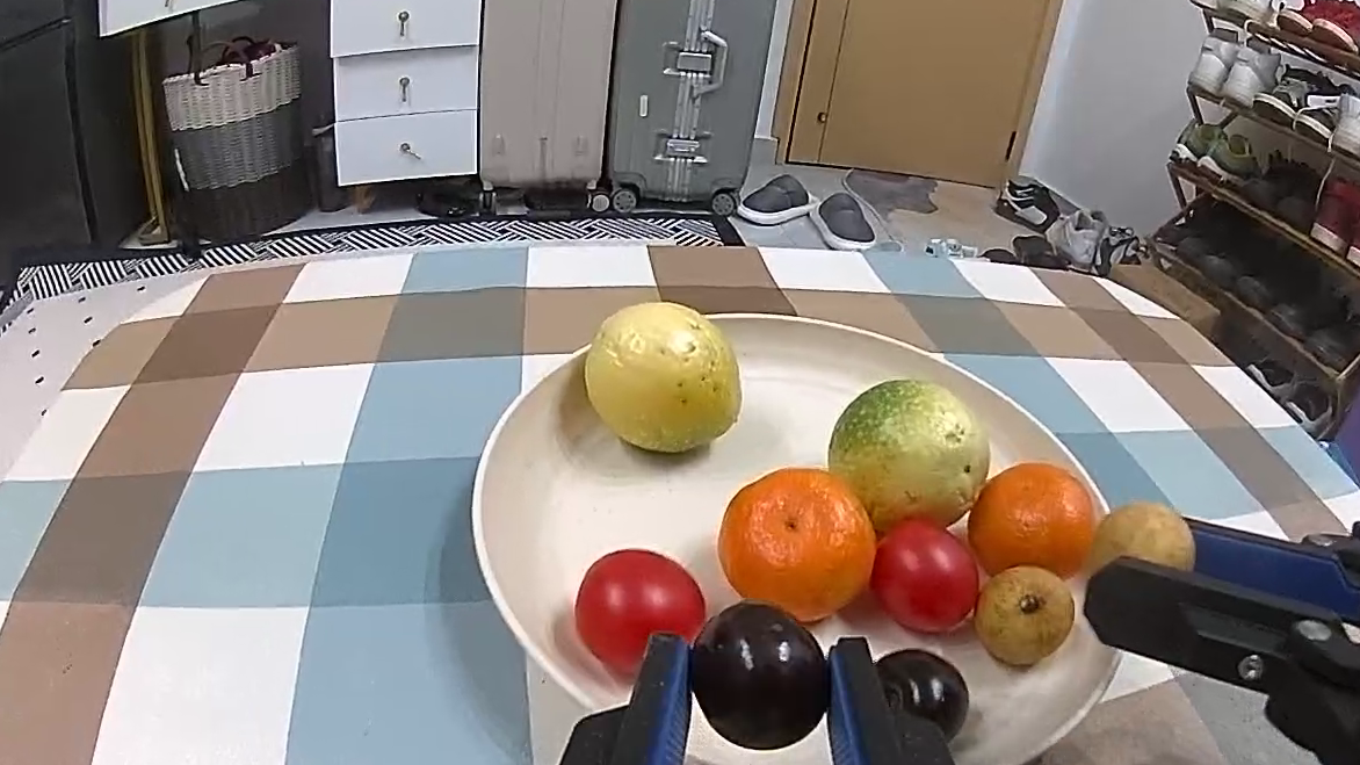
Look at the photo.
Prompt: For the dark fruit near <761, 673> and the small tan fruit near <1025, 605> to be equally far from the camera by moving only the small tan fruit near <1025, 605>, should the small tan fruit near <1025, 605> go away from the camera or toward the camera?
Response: toward the camera

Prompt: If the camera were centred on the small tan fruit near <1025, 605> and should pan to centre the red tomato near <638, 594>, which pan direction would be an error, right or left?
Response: right

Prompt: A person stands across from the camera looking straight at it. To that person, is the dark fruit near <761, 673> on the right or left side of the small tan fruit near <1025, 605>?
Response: right

